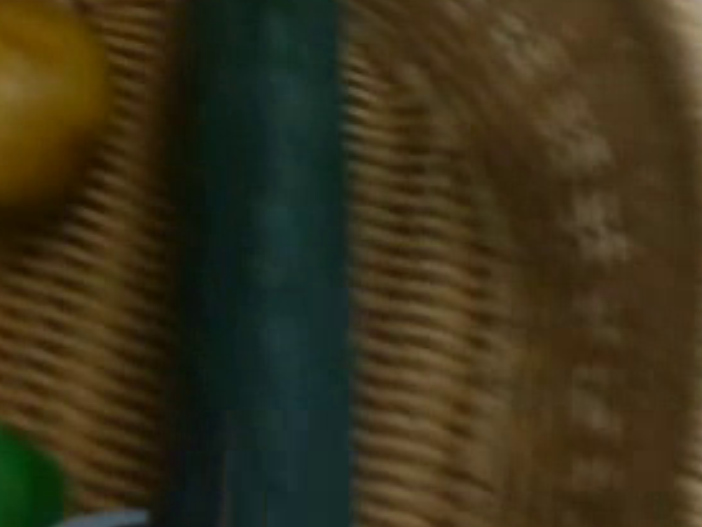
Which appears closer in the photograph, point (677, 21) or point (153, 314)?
point (677, 21)

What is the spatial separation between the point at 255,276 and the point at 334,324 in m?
0.019

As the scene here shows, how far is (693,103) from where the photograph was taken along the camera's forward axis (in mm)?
291

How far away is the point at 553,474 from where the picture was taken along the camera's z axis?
12.72 inches

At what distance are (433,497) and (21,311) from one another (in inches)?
4.21

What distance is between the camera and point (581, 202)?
331 millimetres

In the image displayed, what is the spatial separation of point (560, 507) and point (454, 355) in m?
0.043

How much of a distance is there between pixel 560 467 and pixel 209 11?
0.404ft

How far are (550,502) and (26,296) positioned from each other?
0.133 m

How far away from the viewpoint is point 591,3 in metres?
0.316

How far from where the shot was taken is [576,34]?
0.323 meters

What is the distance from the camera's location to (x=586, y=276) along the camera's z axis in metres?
0.328

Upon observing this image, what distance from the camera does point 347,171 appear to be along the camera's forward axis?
336 millimetres

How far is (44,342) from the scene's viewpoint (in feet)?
1.185

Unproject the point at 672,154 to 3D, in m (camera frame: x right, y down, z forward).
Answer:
(0.062, -0.021, 0.299)

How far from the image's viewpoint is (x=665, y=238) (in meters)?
0.302

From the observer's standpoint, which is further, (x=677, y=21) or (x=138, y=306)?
(x=138, y=306)

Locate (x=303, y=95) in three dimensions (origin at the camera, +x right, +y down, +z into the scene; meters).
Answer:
(-0.010, -0.036, 0.326)

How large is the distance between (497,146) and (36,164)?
103 millimetres

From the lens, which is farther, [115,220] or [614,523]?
[115,220]

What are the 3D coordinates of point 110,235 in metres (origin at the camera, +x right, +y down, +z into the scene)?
(-0.057, -0.007, 0.366)
